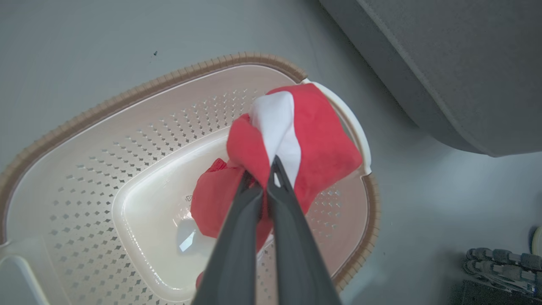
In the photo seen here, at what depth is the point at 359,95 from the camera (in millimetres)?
416

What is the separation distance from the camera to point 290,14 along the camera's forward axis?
0.431 metres

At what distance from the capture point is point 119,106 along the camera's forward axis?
0.580 feet

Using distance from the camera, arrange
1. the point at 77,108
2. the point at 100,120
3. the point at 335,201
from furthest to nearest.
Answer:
1. the point at 77,108
2. the point at 335,201
3. the point at 100,120

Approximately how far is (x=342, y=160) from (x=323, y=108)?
0.032 metres

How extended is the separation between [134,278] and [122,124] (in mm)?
184

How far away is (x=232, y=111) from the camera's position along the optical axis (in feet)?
0.924

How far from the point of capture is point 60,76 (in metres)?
0.308

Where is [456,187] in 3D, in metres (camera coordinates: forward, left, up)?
(0.411, -0.379, -0.085)

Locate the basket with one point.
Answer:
(127, 91)

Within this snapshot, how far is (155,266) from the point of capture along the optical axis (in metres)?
0.264

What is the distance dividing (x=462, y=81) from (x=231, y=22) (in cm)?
38.4

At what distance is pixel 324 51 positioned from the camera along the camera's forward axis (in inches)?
16.74

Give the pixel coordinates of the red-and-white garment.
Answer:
(313, 135)

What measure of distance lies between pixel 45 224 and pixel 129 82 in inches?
9.40

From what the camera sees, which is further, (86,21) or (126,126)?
(86,21)

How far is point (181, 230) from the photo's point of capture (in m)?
0.286

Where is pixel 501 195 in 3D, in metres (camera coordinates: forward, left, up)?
(0.433, -0.511, -0.109)

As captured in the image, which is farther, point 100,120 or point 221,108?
point 221,108
